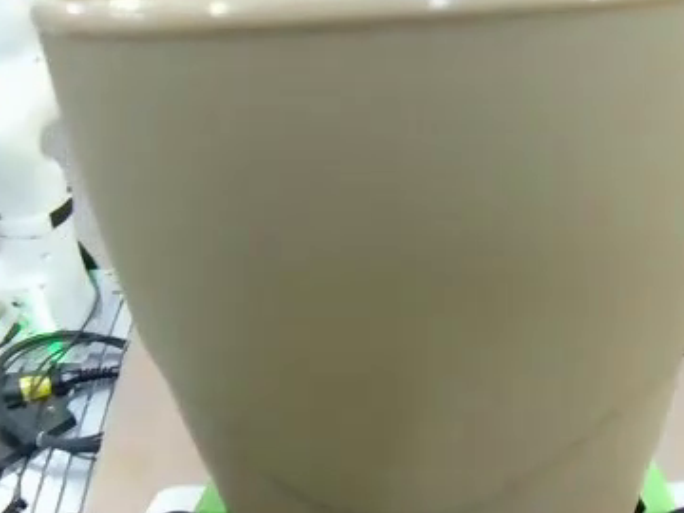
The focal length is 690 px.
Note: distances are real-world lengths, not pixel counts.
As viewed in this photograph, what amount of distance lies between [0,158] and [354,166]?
2.699 ft

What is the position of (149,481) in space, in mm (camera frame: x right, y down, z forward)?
(-171, 195, 568)

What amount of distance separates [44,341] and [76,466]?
0.217 metres

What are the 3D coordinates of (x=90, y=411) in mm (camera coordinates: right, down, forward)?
(-321, 196, 825)

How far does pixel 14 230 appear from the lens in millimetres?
861

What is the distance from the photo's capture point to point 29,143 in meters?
0.780

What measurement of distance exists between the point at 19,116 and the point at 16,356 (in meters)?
0.321

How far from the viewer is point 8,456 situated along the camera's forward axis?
743mm

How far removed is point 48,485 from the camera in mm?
725

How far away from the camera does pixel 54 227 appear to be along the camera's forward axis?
0.876 meters

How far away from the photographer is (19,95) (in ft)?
2.469

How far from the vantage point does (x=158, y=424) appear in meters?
0.630

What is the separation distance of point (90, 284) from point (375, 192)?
1.019 metres

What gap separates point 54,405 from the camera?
0.818 meters

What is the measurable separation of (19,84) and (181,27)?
32.66 inches

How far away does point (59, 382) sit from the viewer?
848mm

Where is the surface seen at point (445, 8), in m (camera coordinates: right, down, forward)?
(0.006, -0.016, 0.043)
